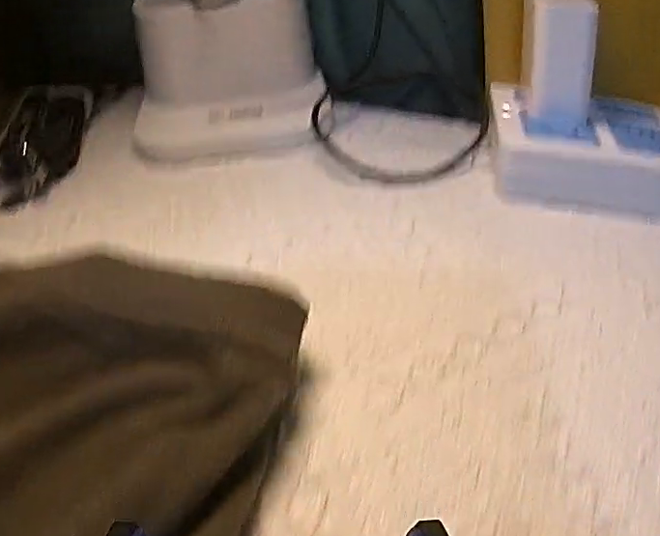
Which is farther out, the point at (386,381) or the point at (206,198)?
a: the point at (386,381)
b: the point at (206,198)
b
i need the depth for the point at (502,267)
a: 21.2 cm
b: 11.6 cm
a
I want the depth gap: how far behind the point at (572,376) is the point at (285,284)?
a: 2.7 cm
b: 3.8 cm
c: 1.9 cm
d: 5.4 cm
b
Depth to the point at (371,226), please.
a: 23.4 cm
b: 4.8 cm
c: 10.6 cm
a
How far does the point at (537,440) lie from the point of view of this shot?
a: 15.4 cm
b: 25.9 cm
a
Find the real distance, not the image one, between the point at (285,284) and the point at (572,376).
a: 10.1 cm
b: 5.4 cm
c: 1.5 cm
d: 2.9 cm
a
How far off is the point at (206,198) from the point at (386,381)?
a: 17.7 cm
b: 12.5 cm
b
